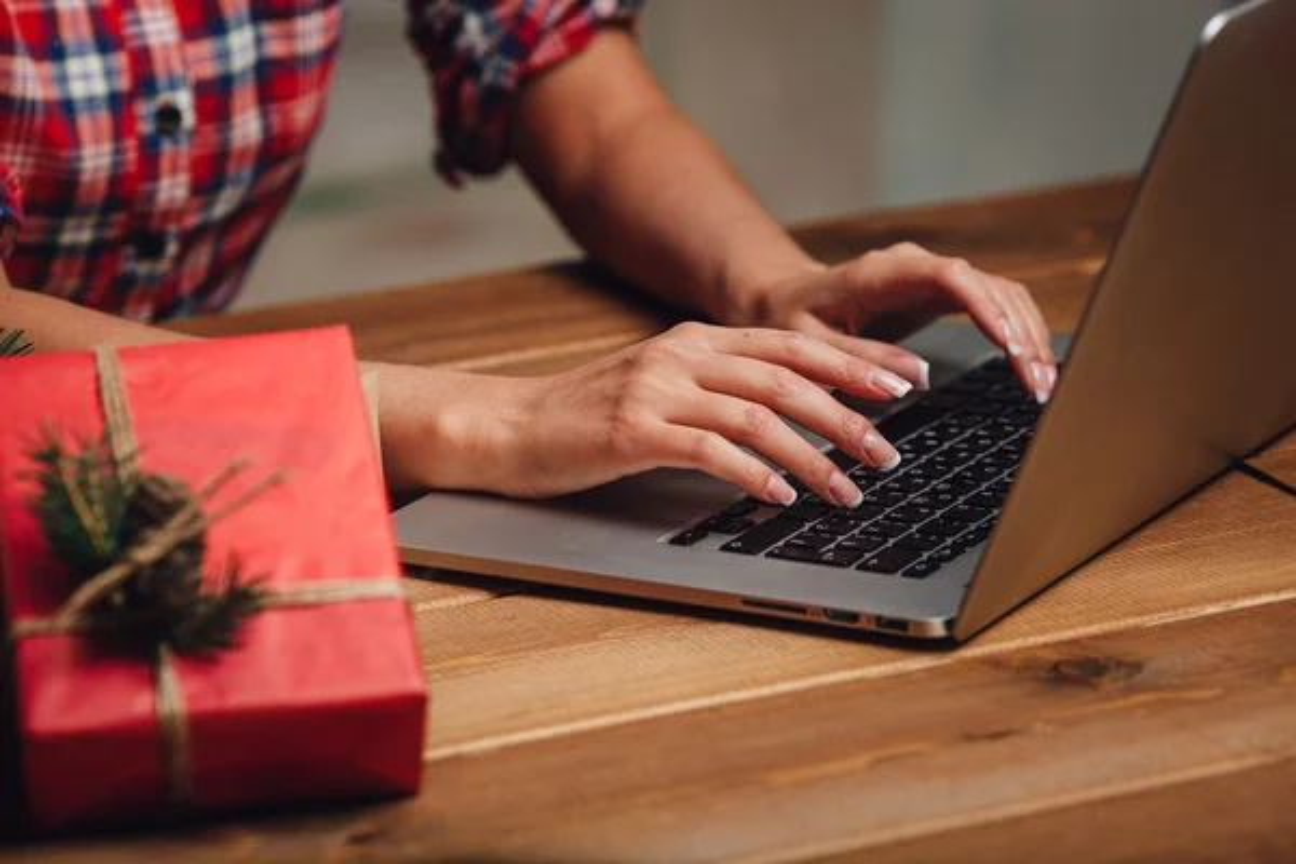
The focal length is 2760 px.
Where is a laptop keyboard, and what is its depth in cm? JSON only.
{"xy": [912, 493], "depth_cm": 127.0}
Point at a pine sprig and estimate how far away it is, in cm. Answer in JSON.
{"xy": [119, 528], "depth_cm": 100.2}
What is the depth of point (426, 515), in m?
1.27
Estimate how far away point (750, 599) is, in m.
1.16
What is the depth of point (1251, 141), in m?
1.14
